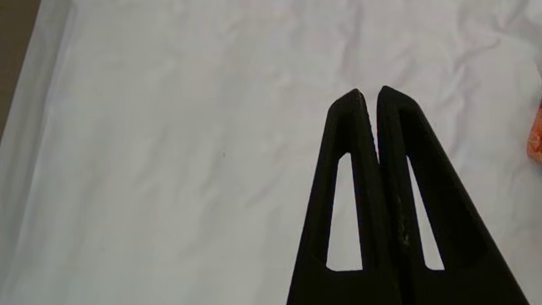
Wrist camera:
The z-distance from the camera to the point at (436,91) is 22.3 inches.
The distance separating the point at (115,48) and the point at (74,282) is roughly 9.7 inches.
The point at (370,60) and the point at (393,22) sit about 2.1 inches from each other.
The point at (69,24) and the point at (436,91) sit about 16.1 inches from each other.
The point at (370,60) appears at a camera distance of 22.8 inches.
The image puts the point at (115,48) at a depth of 23.5 inches.
